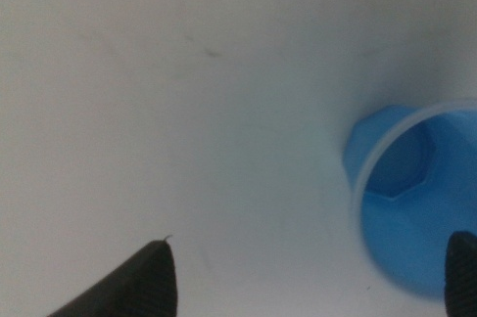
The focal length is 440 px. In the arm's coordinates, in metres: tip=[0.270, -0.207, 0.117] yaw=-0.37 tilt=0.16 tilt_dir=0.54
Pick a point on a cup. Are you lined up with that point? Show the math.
Cup: pixel (453, 199)
Going straight down, the gripper lands at: (286, 163)
Offset right in the image: about 0.077 m
Offset up in the image: about -0.018 m
Image right, in the arm's axes = (cos(yaw), sin(yaw)) = (cos(-0.37), sin(-0.37)) = (0.932, -0.362)
Image up, in the arm's axes = (-sin(yaw), cos(yaw)) = (0.362, 0.932)
Move = offset right * image right + offset up * image up = 0.077 * (0.932, -0.362) + (-0.018) * (0.362, 0.932) = (0.065, -0.045) m
Goal = tip + move = (0.270, -0.207) + (0.065, -0.045) = (0.335, -0.252) m
Length of the move = sqrt(0.065^2 + (-0.045)^2) = 0.079 m
Lined up (within 0.02 m)? 0.079 >= 0.02, so no
